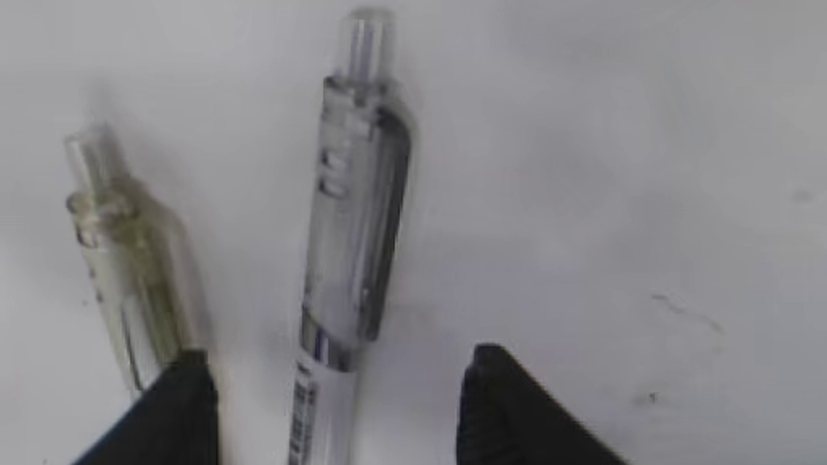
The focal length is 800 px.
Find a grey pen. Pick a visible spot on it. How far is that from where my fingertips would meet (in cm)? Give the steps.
Where the fingertips would meet: pixel (333, 370), depth ≈ 12.1 cm
Grey pen: pixel (342, 381), depth ≈ 14.8 cm
Ahead = object depth - fingertip depth = 14.8 - 12.1 = 2.7 cm
Right of the fingertips ≈ 0.1 cm
Down from the fingertips ≈ 0.8 cm
Straight-line distance = √(ahead² + right² + down²) = √(2.7² + 0.1² + 0.8²) = 2.8 cm
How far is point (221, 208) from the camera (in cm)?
14.8
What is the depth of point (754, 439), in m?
0.145
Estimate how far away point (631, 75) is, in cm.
12.8
